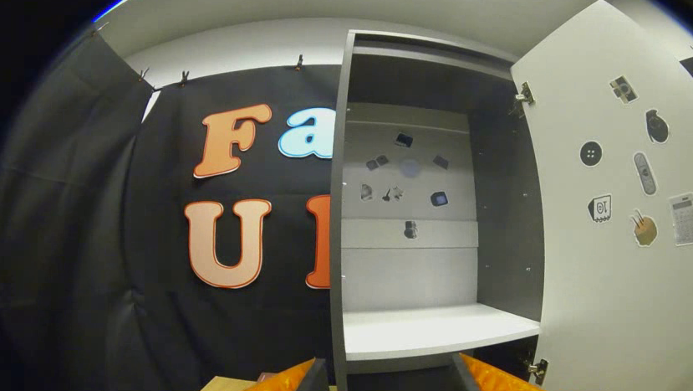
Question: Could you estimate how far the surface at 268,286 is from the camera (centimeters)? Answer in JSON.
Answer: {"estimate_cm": 73.9}

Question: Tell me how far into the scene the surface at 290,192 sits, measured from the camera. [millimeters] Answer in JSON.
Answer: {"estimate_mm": 824}

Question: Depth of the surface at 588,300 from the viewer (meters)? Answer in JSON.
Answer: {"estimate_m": 0.229}

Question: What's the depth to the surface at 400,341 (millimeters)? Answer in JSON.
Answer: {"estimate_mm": 339}

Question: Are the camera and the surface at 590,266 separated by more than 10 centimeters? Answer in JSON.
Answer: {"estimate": true}

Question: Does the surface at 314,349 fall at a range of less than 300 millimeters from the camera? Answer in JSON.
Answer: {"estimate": false}

